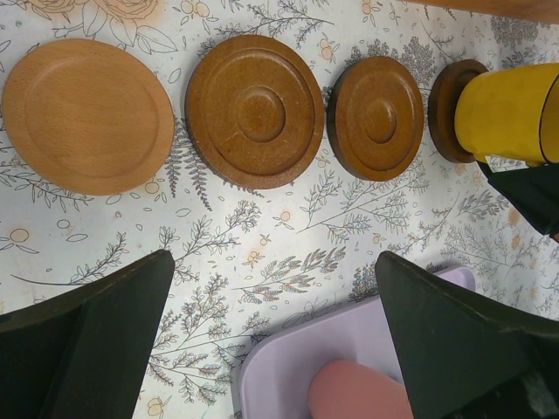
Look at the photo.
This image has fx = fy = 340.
How far forward, along the gripper's axis, is the yellow cup from the tips of the jaws?
7.1 inches

Do I correct left or right to get aligned with the yellow cup?
Right

I'm aiming for the coaster at pixel <88, 113>: left or right from here?
Left

What's the forward offset of the coaster at pixel <88, 113> from the fingertips along the tool axis?
3.6 inches

